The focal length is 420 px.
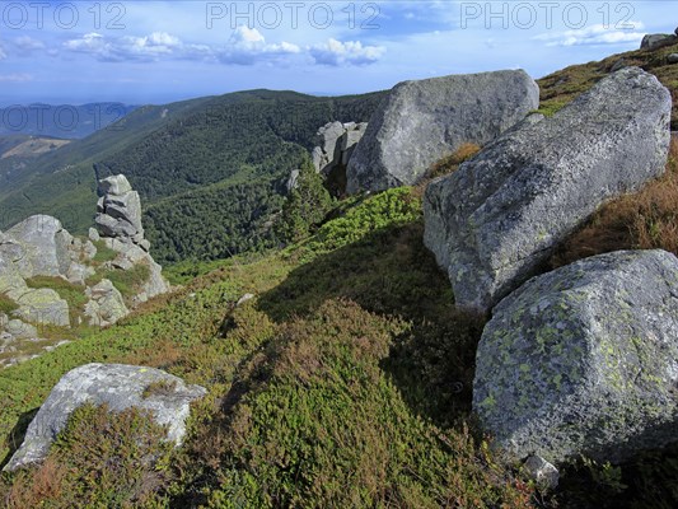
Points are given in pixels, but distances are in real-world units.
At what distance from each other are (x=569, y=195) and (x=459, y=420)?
490 centimetres

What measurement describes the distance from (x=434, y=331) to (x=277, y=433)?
329 cm

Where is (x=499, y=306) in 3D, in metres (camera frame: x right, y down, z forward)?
(2.78, 0.89, 7.25)

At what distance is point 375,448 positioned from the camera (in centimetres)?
579

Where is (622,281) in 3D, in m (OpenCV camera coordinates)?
(3.92, 0.38, 5.82)

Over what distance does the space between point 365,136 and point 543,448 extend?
1971 cm

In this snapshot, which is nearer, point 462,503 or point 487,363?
point 462,503

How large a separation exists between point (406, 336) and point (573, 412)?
10.3ft

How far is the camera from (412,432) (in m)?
5.97

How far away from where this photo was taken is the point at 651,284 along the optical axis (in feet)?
19.1

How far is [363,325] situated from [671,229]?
18.1ft

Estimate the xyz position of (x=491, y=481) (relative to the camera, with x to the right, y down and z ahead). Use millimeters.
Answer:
(1910, 2844, 5239)

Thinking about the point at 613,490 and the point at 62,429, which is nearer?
the point at 613,490

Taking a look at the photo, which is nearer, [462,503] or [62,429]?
[462,503]

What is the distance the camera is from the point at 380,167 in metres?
21.3

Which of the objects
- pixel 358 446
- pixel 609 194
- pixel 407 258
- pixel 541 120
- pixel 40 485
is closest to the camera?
pixel 358 446

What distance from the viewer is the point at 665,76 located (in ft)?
96.7

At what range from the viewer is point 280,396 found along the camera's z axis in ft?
23.3

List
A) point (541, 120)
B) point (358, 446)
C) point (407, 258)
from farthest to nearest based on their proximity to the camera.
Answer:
point (407, 258) > point (541, 120) > point (358, 446)

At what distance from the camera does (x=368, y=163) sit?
22114 mm

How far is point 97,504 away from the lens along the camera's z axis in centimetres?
678

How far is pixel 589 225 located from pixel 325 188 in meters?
52.9

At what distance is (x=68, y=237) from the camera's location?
175 feet
